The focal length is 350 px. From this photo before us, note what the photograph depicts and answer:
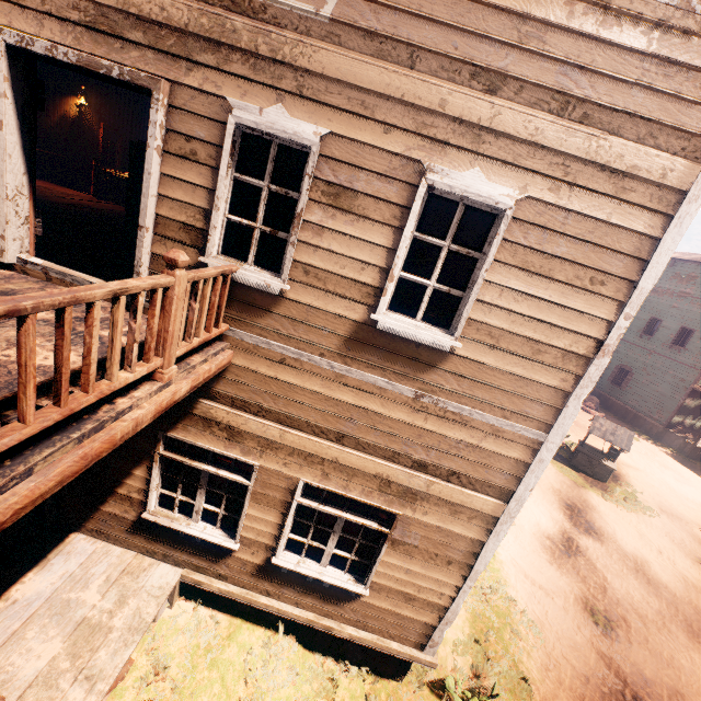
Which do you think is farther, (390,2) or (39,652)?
(39,652)

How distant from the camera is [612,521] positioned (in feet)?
40.1

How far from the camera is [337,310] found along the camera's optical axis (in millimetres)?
3943

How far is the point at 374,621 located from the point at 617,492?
13.3 m

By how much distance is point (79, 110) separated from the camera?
38.5ft

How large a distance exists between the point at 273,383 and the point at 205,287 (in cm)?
145

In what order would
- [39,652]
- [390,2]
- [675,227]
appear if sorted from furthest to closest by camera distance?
[39,652]
[675,227]
[390,2]

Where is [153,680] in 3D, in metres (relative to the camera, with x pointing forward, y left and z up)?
(4.68, 2.62, -4.41)

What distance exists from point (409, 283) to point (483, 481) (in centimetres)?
810

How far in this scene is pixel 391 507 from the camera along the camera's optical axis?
465cm

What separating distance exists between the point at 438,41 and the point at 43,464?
438 centimetres

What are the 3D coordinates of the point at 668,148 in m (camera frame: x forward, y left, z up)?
(3.16, -2.87, 1.82)

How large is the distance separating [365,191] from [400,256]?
743 millimetres

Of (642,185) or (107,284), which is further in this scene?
(642,185)

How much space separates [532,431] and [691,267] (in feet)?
91.9

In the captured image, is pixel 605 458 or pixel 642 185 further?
pixel 605 458

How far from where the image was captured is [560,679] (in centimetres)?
668

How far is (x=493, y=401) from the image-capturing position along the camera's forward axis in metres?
4.05

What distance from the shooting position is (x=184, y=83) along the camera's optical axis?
345 cm

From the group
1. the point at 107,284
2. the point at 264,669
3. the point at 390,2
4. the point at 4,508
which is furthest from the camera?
the point at 264,669

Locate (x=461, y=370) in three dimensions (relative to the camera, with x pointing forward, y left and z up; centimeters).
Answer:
(398, -126, -23)

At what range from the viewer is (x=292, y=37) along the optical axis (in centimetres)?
323

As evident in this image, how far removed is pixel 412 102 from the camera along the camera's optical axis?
3.27 meters
